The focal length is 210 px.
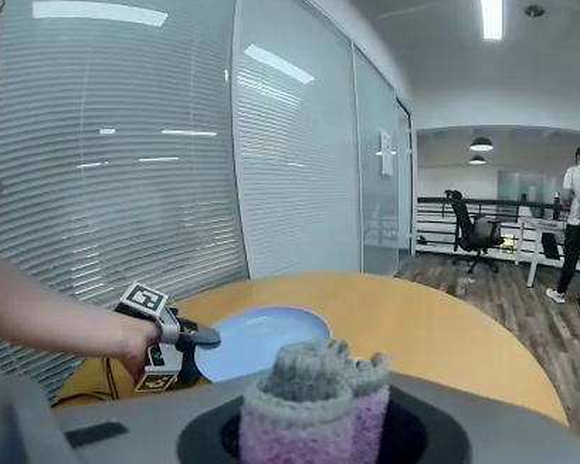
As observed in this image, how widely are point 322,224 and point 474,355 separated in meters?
1.116

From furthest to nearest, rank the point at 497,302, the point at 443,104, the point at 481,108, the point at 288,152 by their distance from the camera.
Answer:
the point at 443,104 > the point at 481,108 > the point at 497,302 > the point at 288,152

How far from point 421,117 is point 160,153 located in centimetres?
371.7

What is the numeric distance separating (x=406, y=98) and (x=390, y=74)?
658 millimetres

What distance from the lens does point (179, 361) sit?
0.897ft

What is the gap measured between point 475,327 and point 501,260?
11.499 ft

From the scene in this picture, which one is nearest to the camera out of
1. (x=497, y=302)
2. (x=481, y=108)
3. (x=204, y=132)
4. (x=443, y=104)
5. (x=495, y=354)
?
(x=495, y=354)

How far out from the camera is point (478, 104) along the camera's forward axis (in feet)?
7.439

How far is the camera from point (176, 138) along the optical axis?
0.728 metres

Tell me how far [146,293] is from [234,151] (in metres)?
0.697

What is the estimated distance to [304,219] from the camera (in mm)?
1204

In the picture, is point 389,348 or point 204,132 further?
point 204,132

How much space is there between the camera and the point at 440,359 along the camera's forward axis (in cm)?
28.1

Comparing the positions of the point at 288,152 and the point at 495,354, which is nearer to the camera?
the point at 495,354

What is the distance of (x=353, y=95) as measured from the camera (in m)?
1.562

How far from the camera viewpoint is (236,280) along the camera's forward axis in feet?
3.054

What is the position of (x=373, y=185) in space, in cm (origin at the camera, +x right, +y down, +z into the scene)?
(75.8, -45.0, 187.9)

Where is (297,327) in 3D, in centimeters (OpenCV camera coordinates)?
(1.0, 19.6, 41.8)

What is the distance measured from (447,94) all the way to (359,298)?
3804mm

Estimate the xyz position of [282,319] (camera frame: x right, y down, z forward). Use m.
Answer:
(-0.020, 0.190, 0.443)

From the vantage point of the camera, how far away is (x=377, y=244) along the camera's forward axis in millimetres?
2014

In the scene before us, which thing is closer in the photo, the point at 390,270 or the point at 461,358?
the point at 461,358

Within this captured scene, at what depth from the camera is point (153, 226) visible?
0.696 metres
